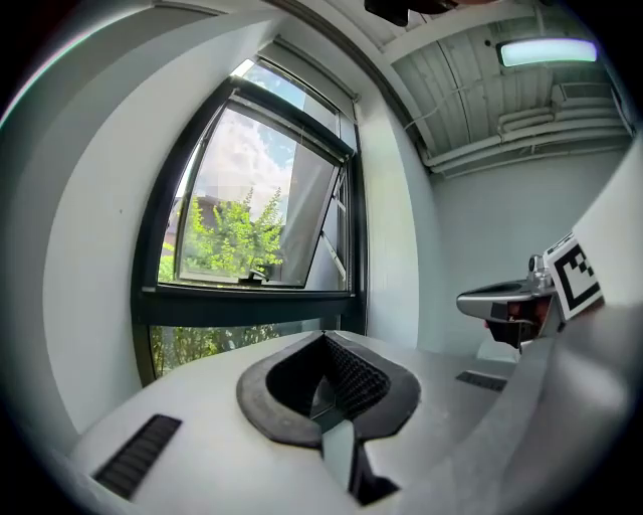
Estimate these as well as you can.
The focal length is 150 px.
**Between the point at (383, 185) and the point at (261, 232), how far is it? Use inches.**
About 24.8 inches

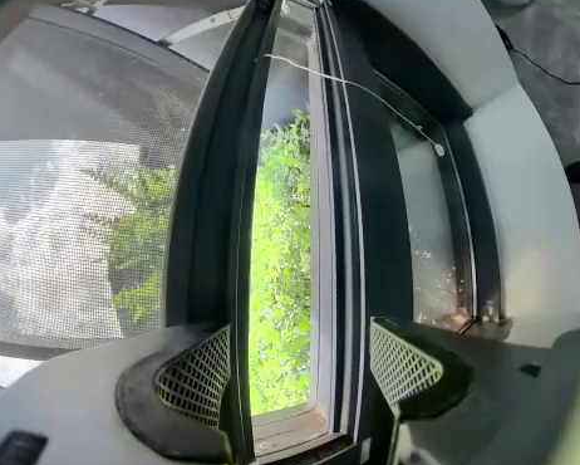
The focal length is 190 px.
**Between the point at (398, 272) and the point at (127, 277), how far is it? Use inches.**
About 16.7 inches

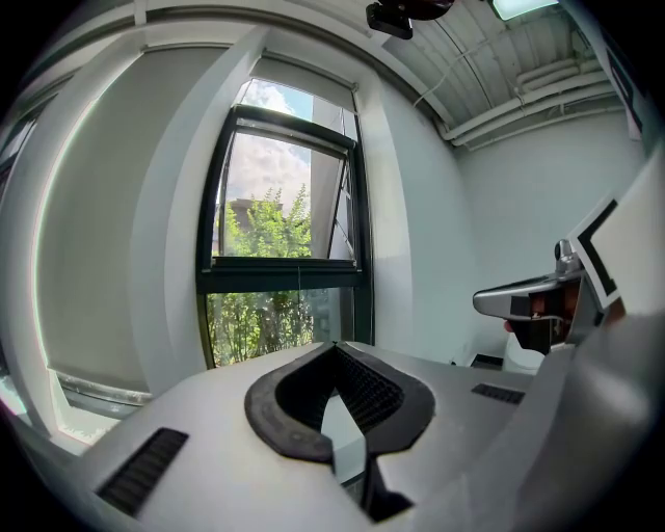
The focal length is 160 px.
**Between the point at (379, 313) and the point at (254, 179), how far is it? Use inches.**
About 38.5 inches

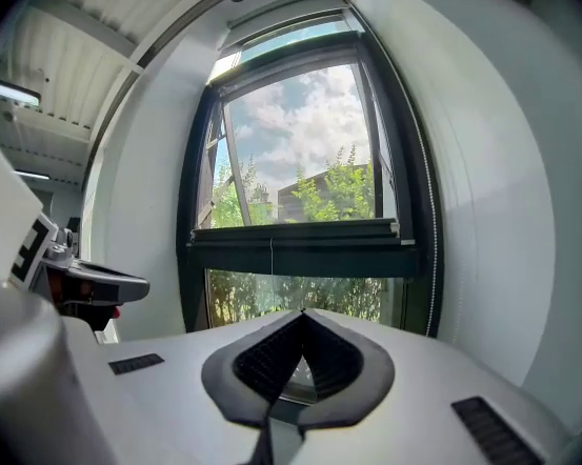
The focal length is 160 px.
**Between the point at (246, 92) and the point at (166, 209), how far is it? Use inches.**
About 25.9 inches

